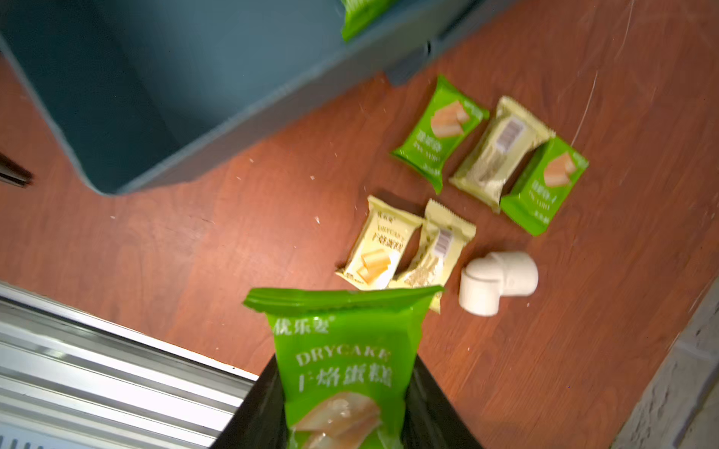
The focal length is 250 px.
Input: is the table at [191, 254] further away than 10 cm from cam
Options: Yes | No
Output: Yes
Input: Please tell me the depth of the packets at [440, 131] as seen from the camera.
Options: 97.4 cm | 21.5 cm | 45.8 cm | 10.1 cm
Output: 21.5 cm
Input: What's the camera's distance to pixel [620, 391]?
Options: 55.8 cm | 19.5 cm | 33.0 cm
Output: 33.0 cm
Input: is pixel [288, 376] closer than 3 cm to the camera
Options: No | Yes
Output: No
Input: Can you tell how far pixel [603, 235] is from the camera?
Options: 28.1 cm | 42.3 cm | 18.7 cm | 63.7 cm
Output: 28.1 cm
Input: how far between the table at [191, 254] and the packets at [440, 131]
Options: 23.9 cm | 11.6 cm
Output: 23.9 cm
